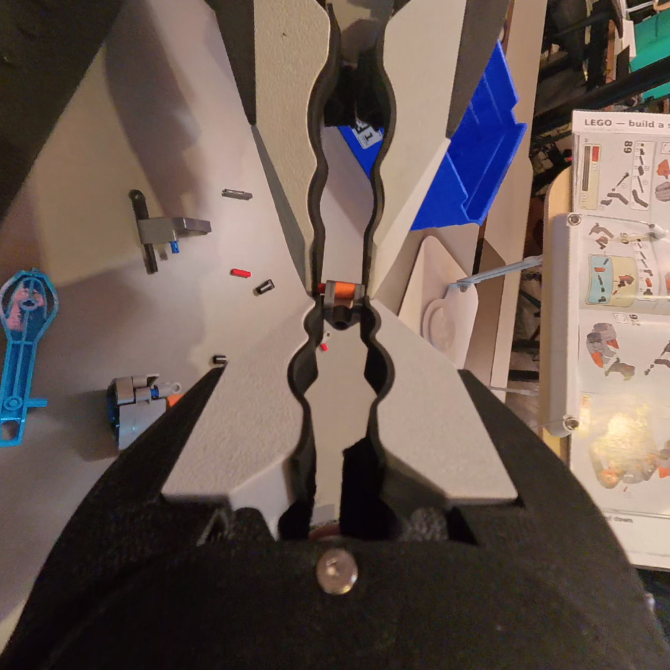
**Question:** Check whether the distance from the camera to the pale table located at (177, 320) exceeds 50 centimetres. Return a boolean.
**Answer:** False

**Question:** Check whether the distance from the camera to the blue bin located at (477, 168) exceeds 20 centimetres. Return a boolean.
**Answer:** True

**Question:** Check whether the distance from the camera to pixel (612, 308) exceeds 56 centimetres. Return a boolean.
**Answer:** False

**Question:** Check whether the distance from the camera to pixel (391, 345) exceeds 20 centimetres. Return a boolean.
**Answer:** False

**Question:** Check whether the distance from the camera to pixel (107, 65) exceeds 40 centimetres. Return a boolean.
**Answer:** False

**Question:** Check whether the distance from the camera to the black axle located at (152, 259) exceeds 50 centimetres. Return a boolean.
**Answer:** False

